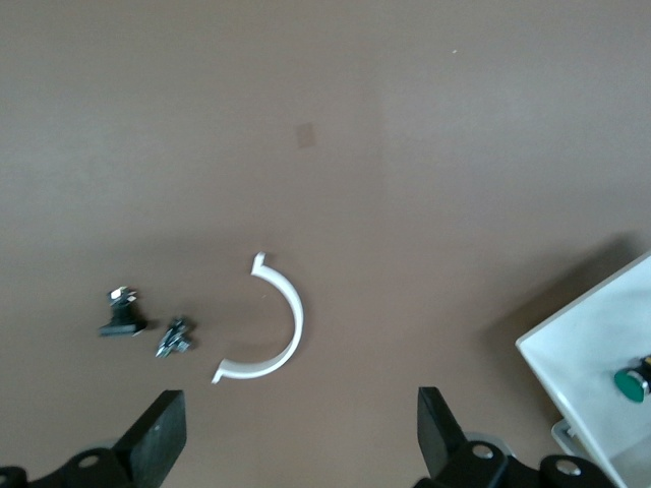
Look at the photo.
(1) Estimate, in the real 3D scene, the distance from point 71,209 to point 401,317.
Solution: 47.4 cm
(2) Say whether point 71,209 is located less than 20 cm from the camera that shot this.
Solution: no
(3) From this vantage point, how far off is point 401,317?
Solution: 56.2 cm
